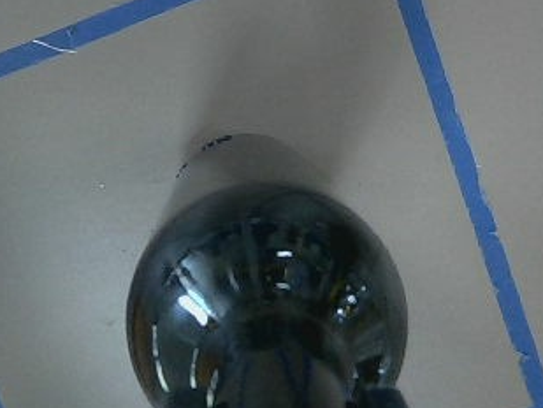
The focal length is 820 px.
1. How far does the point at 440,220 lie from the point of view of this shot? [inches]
14.8 in
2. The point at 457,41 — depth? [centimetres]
35.8 cm
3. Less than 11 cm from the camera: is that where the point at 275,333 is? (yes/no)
no
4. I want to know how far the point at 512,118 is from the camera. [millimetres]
366 mm
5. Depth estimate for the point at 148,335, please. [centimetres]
21.0 cm
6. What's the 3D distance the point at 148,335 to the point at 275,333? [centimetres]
4.3 cm
